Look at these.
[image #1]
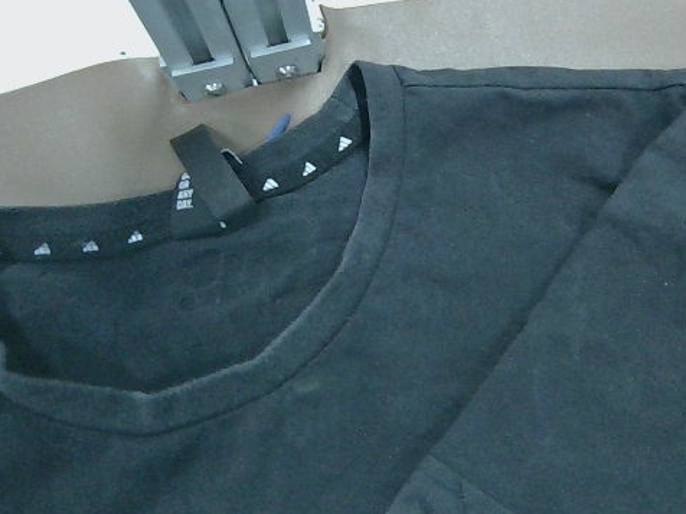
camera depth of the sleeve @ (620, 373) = 25 centimetres
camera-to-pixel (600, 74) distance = 29 centimetres
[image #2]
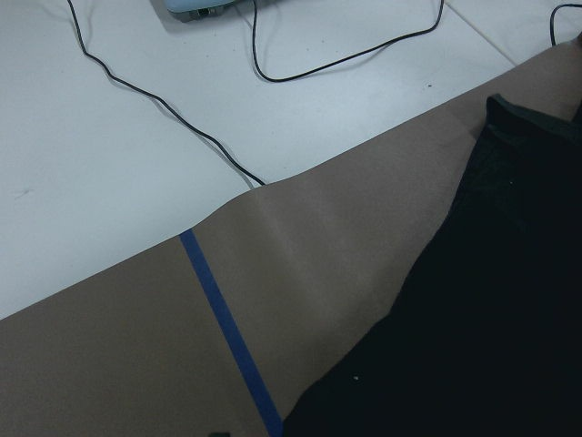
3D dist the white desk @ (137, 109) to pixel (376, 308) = 39 centimetres
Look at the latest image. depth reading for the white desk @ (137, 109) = 51 centimetres
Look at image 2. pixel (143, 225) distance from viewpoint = 44 centimetres
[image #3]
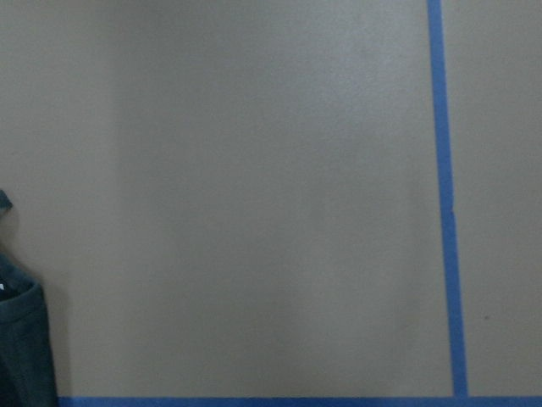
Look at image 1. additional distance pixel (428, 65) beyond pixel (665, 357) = 5 centimetres
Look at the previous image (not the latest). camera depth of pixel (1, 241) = 44 centimetres
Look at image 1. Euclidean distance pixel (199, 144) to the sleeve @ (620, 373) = 19 centimetres
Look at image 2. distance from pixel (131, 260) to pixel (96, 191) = 19 centimetres
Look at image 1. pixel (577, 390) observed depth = 25 centimetres
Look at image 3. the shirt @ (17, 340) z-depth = 28 centimetres
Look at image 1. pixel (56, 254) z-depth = 29 centimetres
